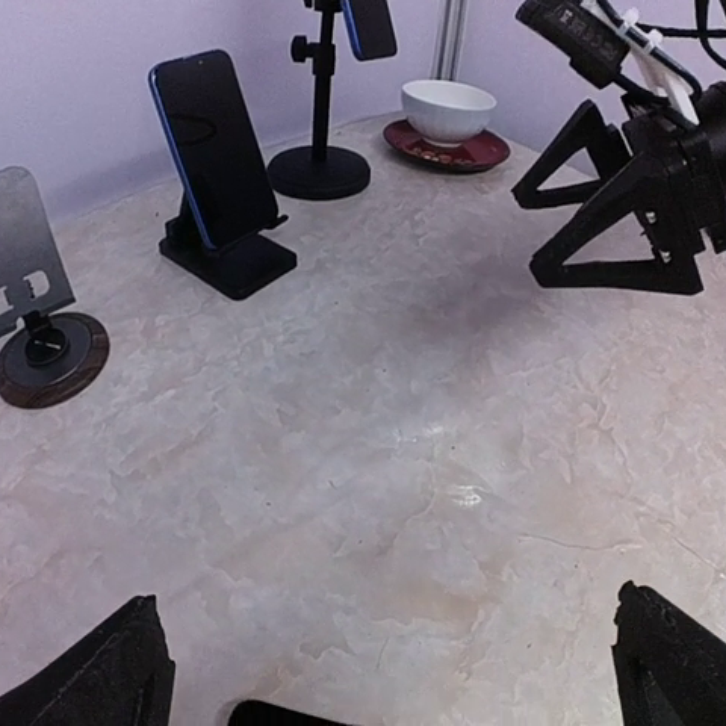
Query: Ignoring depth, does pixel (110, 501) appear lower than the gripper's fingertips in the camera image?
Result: No.
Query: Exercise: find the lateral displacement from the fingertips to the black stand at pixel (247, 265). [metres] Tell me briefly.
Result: About 0.109 m left.
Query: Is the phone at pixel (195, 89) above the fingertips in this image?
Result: Yes.
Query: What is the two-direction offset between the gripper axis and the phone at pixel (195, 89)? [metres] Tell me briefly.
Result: Move the gripper 0.134 m left and 0.117 m up.
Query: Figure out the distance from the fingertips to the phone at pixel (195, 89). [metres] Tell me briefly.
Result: I estimate 0.369 m.
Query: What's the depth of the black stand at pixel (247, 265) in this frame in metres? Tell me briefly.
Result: Depth: 0.416 m.
